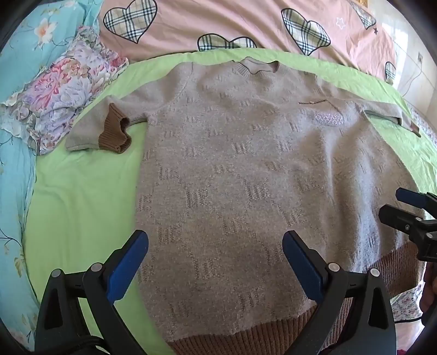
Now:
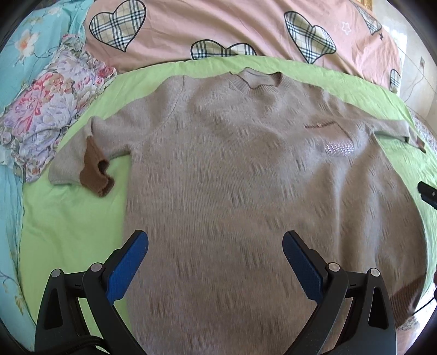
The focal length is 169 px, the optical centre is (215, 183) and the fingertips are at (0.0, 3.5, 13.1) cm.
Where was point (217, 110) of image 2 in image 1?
[221, 88]
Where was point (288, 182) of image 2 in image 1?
[282, 138]
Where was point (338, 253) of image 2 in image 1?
[333, 193]
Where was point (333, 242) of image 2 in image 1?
[326, 183]
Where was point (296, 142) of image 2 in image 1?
[289, 110]
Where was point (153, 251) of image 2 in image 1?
[165, 187]
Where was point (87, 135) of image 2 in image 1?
[109, 102]
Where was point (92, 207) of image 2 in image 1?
[108, 163]
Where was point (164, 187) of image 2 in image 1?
[177, 140]
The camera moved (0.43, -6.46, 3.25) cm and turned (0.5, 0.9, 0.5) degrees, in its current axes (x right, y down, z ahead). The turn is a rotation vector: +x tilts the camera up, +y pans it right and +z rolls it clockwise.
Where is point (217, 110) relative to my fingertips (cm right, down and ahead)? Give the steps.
Match in image 1: (221, 88)
Lens distortion: too large to triangulate
Depth by eye: about 28.0 cm
Right of the camera: about 0.4 cm
Down from the camera: about -12.9 cm
From the fingertips = (right, down, depth) - fingertips = (0.4, -12.9, 28.0) - (0.0, 3.5, 13.1) = (0.4, -16.4, 14.9) cm
Would closing now pinch that exact spot? no
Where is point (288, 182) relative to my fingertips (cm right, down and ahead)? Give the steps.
Match in image 1: (282, 138)
Lens distortion: too large to triangulate
Depth by eye: about 20.1 cm
Right of the camera: about 9.3 cm
Down from the camera: about -0.2 cm
From the fingertips = (right, down, depth) - fingertips = (9.3, -0.2, 20.1) - (0.0, 3.5, 13.1) = (9.3, -3.7, 7.0) cm
Would closing now pinch that exact spot? no
